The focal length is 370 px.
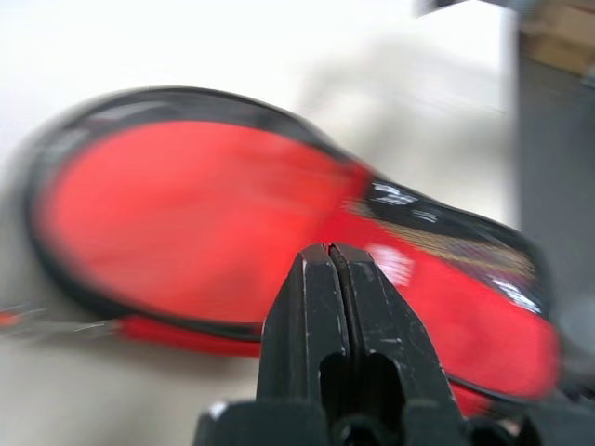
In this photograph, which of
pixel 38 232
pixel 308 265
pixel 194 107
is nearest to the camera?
pixel 308 265

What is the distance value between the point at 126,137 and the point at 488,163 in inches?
10.40

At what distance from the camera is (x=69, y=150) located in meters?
0.192

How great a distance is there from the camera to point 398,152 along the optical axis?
0.925 ft

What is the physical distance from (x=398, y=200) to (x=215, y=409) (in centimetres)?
16.5

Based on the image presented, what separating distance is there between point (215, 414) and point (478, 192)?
26.3 centimetres

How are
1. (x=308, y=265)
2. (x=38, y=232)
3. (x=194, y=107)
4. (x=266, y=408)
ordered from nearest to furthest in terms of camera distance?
1. (x=266, y=408)
2. (x=308, y=265)
3. (x=38, y=232)
4. (x=194, y=107)

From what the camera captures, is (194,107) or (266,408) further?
(194,107)

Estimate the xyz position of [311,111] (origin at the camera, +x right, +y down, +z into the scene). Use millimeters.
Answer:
(12, -94, 303)

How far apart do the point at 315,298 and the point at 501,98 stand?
0.392m

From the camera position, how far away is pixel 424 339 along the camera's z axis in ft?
0.205

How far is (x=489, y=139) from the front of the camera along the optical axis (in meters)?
0.313

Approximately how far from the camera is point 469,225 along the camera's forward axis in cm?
19.0

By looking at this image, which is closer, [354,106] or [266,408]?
[266,408]

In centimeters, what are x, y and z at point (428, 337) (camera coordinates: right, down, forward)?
(2.3, 2.0, 6.3)

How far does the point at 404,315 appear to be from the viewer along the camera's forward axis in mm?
66

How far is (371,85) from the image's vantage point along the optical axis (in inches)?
13.61

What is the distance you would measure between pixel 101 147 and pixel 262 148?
3.69 inches

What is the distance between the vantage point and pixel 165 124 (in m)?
0.226

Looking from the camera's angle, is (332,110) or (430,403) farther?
(332,110)

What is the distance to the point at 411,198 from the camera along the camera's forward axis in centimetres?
19.9

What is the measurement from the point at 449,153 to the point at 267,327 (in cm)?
26.6

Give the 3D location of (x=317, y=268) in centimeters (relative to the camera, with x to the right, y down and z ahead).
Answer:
(0.4, 0.9, 7.5)
